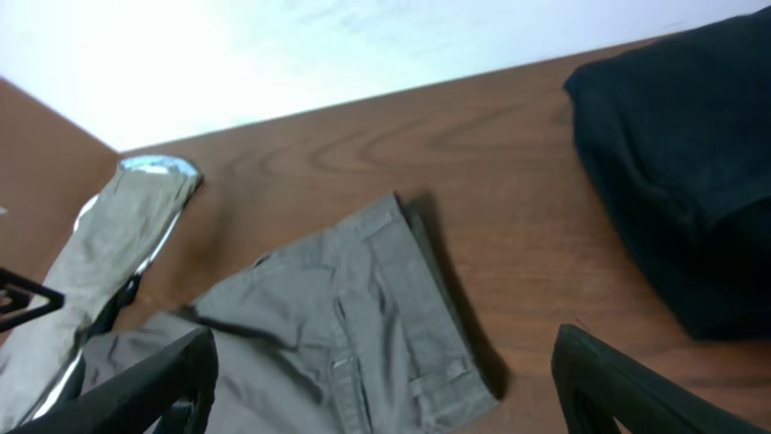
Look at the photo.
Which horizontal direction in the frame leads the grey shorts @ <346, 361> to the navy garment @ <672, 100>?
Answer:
Right
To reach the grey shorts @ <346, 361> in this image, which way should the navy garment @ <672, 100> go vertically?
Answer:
Down
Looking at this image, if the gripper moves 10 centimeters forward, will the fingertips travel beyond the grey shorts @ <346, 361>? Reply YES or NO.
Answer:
NO
